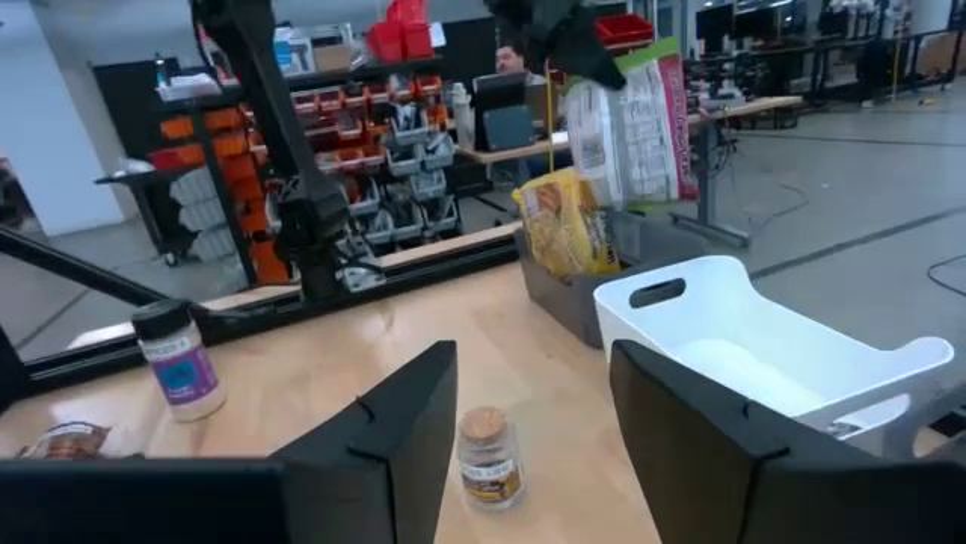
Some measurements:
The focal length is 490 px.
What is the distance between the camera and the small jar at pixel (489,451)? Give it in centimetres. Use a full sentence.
The z-distance from the camera to the small jar at pixel (489,451) is 30.0 cm.
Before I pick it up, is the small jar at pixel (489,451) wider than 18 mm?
yes
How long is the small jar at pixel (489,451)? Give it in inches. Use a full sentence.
The estimated length of the small jar at pixel (489,451) is 2.5 in.
